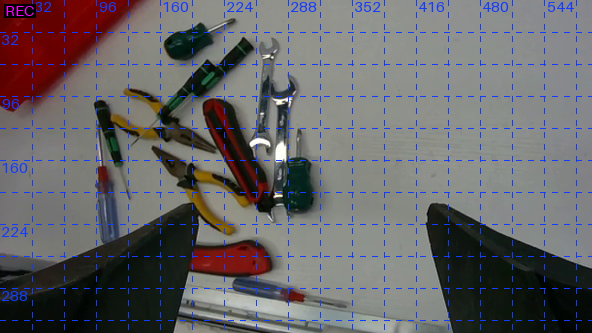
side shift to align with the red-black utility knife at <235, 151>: Left by 8.8cm
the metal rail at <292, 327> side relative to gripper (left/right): Left
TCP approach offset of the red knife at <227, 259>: 11.7cm
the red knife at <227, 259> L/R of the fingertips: Left
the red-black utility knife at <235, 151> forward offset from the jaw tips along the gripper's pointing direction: 21.9cm
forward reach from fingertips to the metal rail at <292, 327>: 5.5cm
